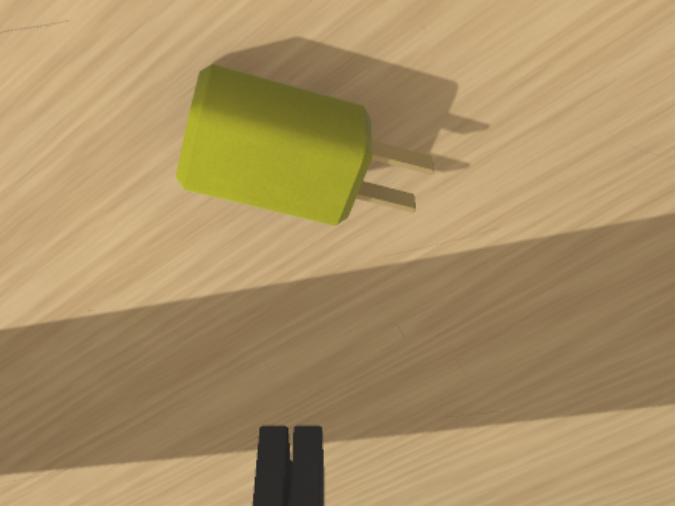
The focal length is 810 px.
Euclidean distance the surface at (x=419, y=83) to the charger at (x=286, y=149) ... 4.0 cm.
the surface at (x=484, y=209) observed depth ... 23.1 cm.
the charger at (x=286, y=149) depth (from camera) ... 18.9 cm.
